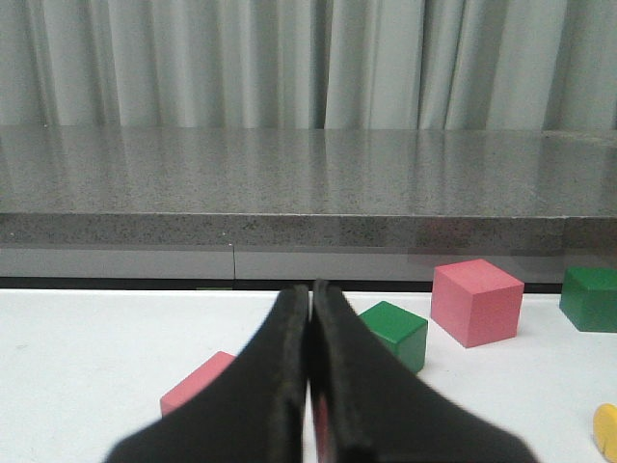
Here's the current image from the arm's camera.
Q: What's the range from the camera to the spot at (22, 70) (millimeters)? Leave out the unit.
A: 1153
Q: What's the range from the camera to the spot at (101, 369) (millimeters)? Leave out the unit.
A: 434
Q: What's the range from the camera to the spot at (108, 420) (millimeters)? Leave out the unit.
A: 375
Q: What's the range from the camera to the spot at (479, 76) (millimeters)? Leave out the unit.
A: 1115
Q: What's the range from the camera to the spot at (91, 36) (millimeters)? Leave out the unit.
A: 1145
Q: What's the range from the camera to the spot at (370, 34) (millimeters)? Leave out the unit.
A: 1101
